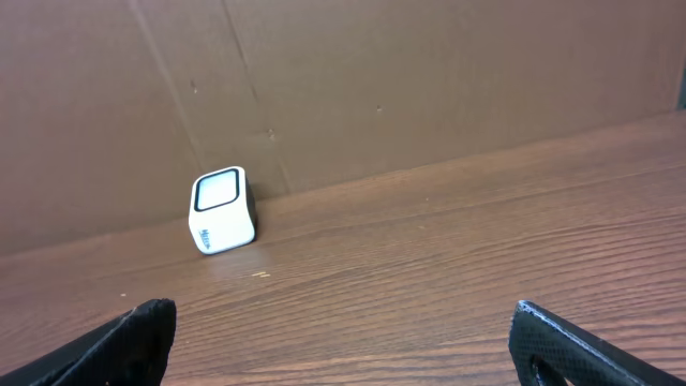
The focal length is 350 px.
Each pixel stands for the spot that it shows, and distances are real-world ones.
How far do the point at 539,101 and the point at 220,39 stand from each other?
0.531 m

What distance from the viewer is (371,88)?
577 millimetres

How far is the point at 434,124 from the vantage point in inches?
23.48

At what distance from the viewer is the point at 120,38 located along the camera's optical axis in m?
0.562

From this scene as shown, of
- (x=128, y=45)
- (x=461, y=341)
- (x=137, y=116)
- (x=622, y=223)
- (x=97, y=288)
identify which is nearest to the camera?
(x=461, y=341)

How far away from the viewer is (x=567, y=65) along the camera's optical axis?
54.5cm

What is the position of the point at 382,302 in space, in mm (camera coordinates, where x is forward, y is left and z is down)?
(353, -43, 113)

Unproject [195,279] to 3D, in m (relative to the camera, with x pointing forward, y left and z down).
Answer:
(0.482, 0.201, 0.122)

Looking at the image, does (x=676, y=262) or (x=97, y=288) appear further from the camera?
(x=97, y=288)

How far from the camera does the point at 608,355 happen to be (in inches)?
2.49

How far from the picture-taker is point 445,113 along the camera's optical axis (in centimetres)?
58.7

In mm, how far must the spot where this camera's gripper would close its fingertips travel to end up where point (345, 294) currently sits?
294

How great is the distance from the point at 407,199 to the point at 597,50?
37.5cm

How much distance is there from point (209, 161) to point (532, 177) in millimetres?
542

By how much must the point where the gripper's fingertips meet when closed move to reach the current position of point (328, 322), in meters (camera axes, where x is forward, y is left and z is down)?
(0.253, 0.011, 0.096)

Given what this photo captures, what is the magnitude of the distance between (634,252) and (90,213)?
884 millimetres

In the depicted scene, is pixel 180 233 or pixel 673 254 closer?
pixel 673 254

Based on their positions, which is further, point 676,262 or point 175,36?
point 175,36

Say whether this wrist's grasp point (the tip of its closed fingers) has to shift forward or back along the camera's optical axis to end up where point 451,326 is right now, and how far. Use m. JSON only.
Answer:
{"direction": "forward", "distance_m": 0.212}

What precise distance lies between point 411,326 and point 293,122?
0.406m

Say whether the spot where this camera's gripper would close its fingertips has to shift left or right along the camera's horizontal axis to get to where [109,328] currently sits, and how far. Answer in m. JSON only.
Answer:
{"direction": "left", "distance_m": 0.049}

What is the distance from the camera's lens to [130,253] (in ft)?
1.992

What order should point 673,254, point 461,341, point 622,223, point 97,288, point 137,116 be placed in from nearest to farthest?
point 461,341
point 673,254
point 622,223
point 97,288
point 137,116

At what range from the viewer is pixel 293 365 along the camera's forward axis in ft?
1.023

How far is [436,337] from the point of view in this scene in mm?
300

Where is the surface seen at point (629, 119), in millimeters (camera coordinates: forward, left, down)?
(576, -485, -120)

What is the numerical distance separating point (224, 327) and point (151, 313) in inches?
12.90
